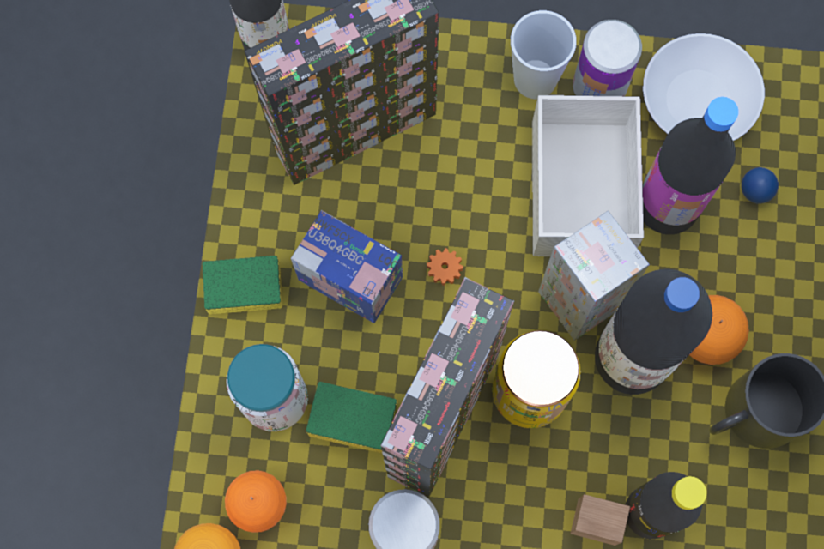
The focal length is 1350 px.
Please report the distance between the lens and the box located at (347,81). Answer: 1.41 metres.
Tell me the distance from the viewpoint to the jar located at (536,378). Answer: 1.41 metres.
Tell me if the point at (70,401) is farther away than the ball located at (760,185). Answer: Yes.
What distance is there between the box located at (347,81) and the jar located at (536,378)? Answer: 0.37 metres.
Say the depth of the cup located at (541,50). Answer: 1.63 metres.
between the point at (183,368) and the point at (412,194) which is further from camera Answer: The point at (183,368).
